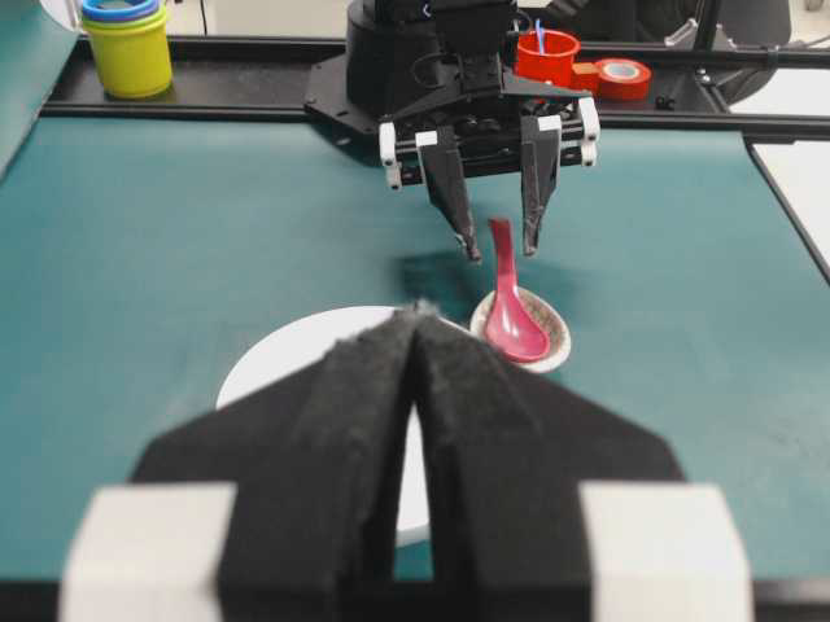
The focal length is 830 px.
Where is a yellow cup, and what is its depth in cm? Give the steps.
Location: (131, 53)
Endpoints: (95, 61), (168, 48)
Size in pixels = √((168 - 95)² + (61 - 48)²) = 74 px
Actual size ≈ 6.7 cm
Distance from the camera = focal length × actual size / size in pixels = 830 × 6.7 / 74 = 75.1 cm
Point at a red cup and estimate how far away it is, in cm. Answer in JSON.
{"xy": [547, 55], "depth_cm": 76.9}
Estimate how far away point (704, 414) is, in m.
0.483
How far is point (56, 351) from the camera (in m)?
0.505
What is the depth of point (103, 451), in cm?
44.7
